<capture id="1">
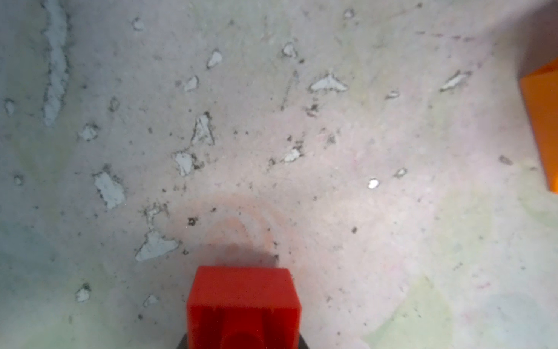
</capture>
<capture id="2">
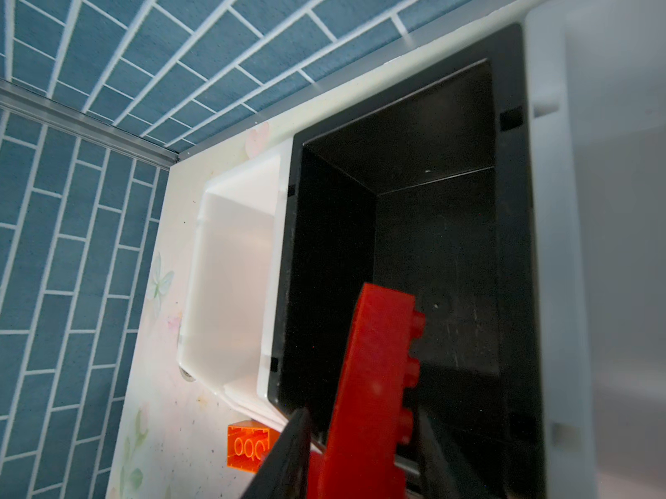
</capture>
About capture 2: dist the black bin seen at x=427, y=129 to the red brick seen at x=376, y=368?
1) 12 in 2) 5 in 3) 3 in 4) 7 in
2) 5 in
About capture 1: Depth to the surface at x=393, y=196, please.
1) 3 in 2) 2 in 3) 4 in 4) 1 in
3) 4 in
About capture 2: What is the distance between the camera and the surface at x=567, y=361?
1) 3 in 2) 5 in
1) 3 in
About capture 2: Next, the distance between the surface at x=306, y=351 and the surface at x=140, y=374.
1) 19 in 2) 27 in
1) 19 in
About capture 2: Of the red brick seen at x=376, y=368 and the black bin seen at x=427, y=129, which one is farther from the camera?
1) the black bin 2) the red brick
1) the black bin
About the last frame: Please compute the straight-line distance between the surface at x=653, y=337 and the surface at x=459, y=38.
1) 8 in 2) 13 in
1) 8 in
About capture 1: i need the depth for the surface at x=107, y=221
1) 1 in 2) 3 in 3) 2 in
2) 3 in
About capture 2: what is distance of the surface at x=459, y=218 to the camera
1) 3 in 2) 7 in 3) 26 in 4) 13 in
2) 7 in
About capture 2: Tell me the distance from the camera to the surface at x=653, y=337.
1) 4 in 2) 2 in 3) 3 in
1) 4 in
